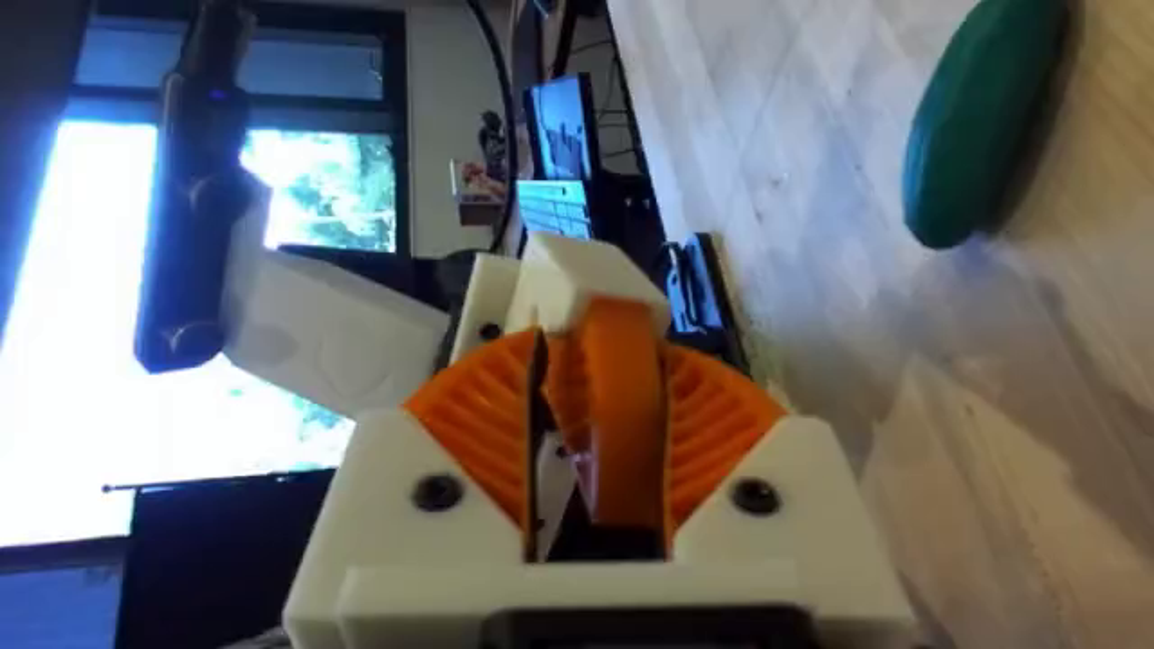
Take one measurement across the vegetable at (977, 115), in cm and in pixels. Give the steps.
Real span ≈ 4.1 cm
Opposite edges: (925, 93), (1039, 142)
Span in the image = √((1039 - 925)² + (142 - 93)²) = 124 px
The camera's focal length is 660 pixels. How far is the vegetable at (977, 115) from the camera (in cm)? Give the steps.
Distance = focal length · real span / span in the image = 660 · 4.1 / 124 = 21.8 cm
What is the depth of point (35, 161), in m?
2.43
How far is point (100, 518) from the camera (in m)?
2.12
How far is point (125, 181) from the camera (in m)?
2.55
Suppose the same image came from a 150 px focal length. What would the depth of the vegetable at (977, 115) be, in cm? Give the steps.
Distance = focal length · real span / span in the image = 150 · 4.1 / 124 = 5.0 cm
